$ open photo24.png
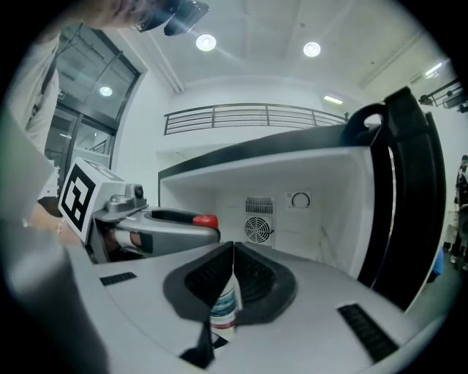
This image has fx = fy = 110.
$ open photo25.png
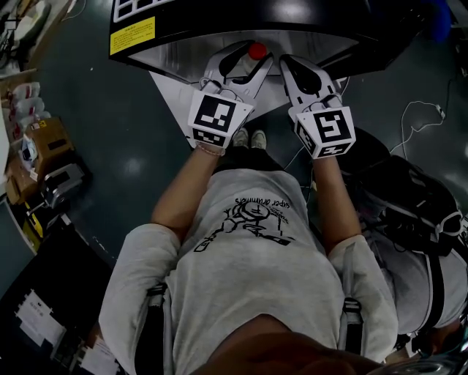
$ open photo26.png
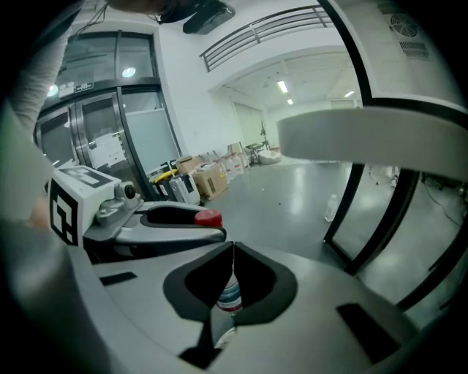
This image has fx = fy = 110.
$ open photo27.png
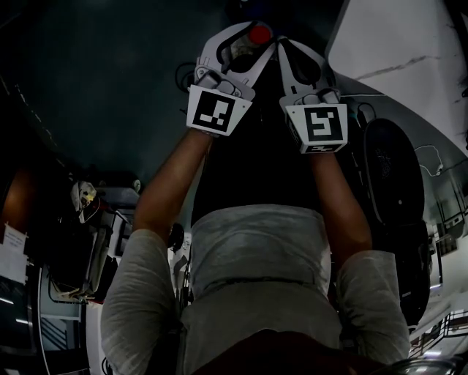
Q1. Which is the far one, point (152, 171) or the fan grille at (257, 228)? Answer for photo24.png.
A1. point (152, 171)

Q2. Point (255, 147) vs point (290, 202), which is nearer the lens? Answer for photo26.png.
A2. point (290, 202)

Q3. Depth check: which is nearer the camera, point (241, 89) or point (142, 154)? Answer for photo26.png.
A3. point (142, 154)

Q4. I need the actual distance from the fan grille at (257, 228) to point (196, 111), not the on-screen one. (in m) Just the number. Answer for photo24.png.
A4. 3.73

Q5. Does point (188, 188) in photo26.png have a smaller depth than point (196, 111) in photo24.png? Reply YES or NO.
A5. YES

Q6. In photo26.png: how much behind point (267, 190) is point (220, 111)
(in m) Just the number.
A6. 1.32

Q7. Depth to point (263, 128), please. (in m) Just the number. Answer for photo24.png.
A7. 2.57

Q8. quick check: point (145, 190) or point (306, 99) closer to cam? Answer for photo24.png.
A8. point (145, 190)

